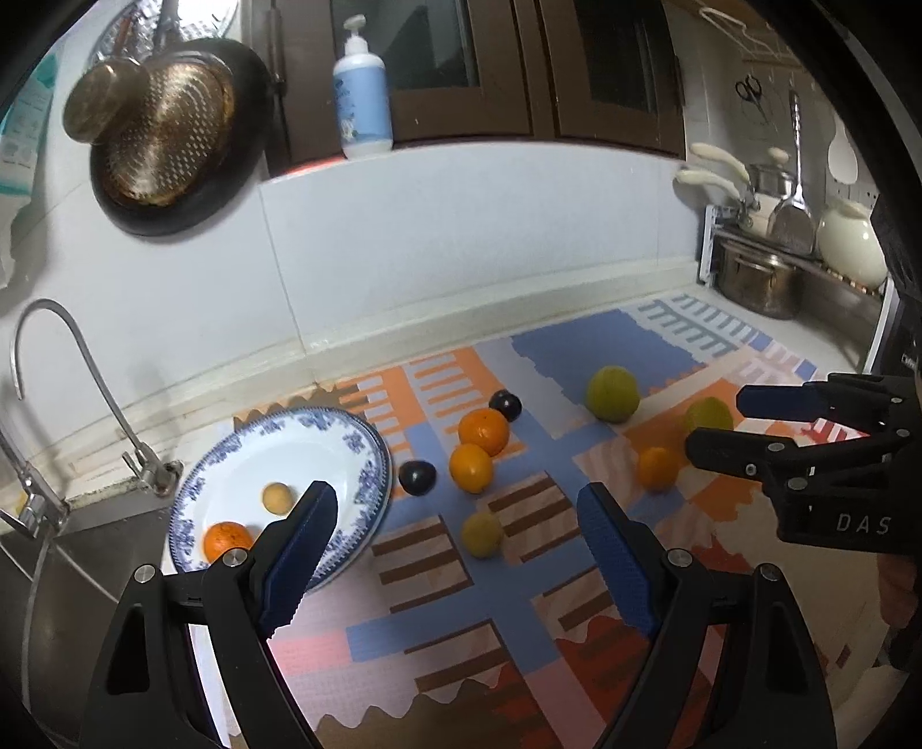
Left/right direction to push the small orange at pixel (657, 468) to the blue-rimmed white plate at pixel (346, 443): left.
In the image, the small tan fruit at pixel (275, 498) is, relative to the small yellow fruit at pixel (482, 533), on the left.
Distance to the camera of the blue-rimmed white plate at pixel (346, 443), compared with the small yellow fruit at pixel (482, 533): farther.
